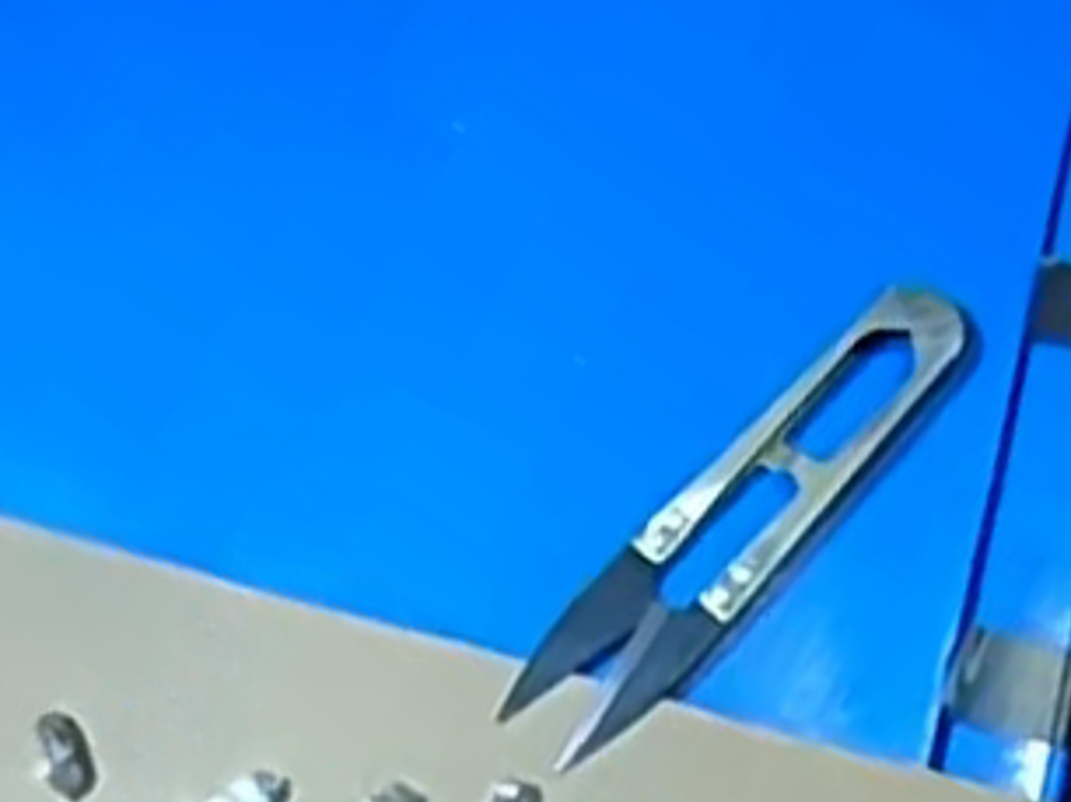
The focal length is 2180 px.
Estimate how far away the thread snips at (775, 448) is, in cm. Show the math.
Edge pixels: (963, 312), (560, 764)
True span ≈ 10.3 cm
Span in the image = √((963 − 560)² + (764 − 312)²) = 606 px
Distance = focal length × true span / span in the image = 2180 × 10.3 / 606 = 37.1 cm
